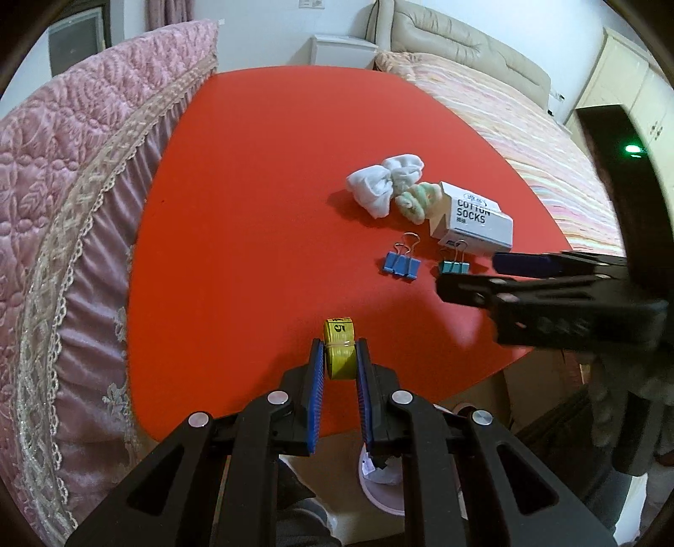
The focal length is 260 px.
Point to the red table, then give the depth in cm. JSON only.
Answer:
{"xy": [260, 202], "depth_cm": 21.1}

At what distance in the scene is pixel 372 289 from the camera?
0.602 ft

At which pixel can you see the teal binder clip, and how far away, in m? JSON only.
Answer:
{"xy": [453, 265], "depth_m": 0.192}

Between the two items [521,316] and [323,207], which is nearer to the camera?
[521,316]

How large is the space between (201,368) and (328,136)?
0.940ft

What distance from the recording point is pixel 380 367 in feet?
0.317

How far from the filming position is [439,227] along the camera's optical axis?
0.199 meters

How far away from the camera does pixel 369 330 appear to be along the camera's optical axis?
167 mm

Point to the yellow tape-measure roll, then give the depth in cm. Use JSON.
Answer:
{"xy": [339, 346], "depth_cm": 11.3}

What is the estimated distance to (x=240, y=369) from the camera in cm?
14.2

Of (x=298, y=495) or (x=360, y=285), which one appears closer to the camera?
(x=360, y=285)

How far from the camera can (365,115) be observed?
33.7 cm

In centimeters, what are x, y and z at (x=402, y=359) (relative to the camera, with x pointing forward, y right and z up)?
(16.0, 4.1, -4.8)

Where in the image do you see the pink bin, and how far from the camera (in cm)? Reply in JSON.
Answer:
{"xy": [381, 480], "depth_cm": 45.8}

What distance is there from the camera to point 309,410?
75 millimetres

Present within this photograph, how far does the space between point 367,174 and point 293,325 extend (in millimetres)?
135

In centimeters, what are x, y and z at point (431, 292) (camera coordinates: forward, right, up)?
(19.0, 7.0, -0.6)

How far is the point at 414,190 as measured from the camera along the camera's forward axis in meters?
0.208

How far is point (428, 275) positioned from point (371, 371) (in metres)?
0.126

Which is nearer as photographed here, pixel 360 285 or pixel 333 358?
pixel 333 358

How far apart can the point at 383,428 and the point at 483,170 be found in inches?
15.05
